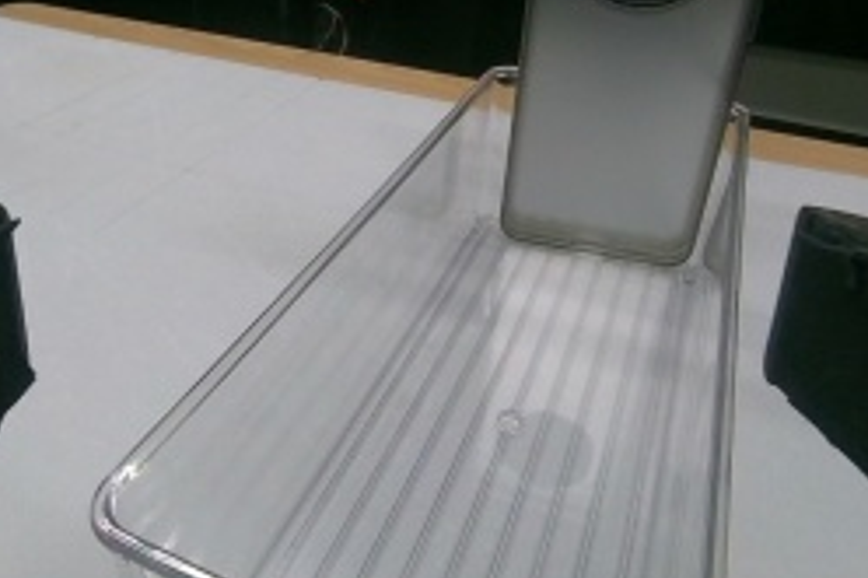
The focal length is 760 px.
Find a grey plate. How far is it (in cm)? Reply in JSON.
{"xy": [642, 36], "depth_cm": 28.4}
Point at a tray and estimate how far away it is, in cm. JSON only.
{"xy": [502, 404], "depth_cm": 25.3}
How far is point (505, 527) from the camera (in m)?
0.21
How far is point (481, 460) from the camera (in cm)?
23.2
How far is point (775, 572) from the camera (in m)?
0.20
